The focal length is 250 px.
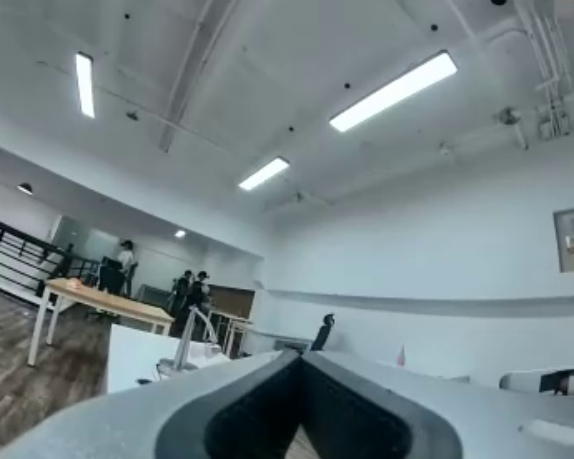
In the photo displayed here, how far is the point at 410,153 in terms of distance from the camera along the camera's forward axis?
2787 mm

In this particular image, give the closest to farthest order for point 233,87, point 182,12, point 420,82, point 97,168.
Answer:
point 420,82
point 182,12
point 233,87
point 97,168

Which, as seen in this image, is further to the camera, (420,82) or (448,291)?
(448,291)

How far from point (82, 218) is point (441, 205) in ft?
21.130

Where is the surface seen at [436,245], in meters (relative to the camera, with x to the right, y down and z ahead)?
(1.645, 0.176, 2.502)

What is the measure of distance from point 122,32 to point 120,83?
97.4 centimetres

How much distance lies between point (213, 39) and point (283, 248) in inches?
144.93

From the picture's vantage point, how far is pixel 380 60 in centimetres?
199.0

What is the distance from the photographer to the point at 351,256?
3.459 metres

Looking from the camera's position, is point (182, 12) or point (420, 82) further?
point (182, 12)

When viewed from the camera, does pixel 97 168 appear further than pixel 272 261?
No

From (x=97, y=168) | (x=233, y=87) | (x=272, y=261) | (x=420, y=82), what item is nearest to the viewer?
(x=420, y=82)

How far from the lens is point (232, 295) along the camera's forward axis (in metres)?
5.896

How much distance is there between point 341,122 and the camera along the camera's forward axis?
2140mm

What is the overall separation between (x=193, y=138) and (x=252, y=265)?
2911 mm

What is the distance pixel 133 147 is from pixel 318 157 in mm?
3263

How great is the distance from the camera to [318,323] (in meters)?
3.589

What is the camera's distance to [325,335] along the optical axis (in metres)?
2.988

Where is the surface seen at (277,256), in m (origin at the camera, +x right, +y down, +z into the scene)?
(-0.200, 0.548, 4.973)

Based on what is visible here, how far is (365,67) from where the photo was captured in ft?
6.916

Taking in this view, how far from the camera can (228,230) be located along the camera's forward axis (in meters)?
4.843

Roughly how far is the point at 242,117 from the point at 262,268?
118.04 inches

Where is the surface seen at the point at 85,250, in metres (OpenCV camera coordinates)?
(-4.372, 0.455, 4.624)
